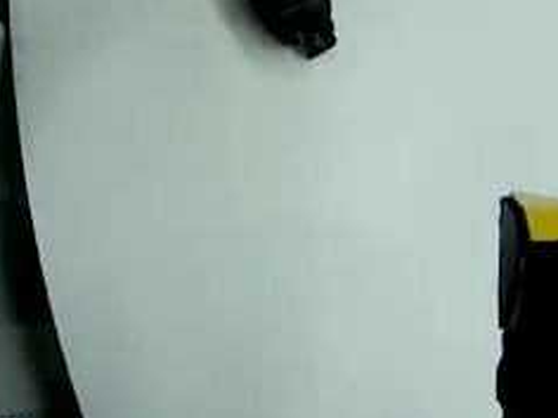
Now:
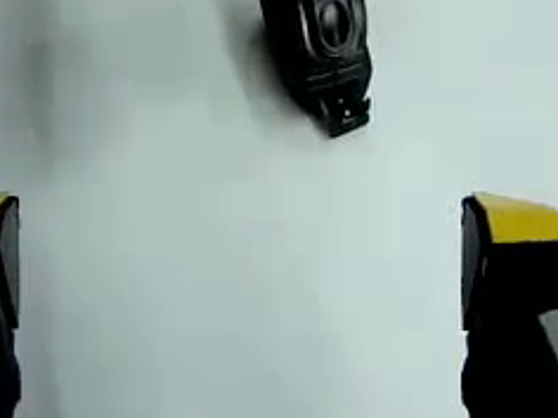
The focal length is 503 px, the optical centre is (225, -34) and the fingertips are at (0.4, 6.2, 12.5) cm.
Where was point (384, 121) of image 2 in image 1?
[351, 44]
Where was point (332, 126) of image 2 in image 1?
[307, 49]
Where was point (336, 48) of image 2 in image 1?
out of view
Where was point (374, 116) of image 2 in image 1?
[341, 38]
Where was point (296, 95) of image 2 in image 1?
[276, 32]
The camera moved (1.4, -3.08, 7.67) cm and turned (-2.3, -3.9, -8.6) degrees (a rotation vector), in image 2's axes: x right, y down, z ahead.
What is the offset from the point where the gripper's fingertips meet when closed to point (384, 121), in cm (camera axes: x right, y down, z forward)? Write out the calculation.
Match in image 1: (351, 44)
Lens distortion: too large to triangulate
Depth ≈ 25.4 cm
Right of the camera ≈ 8.6 cm
Down from the camera ≈ 8.4 cm
From the fingertips = (right, down, depth) − fingertips = (8.6, 8.4, 25.4) − (0.4, 6.2, 12.5) = (8.2, 2.2, 12.9) cm
Between the fingers? no
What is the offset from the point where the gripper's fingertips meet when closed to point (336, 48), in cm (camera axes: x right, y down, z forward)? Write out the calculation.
Match in image 1: out of view, so can't triangulate
Depth ≈ 23.9 cm
Right of the camera ≈ 5.5 cm
Down from the camera ≈ 4.0 cm
From the fingertips = (right, down, depth) − fingertips = (5.5, 4.0, 23.9) − (0.4, 6.2, 12.5) = (5.1, -2.2, 11.4) cm
Between the fingers? no
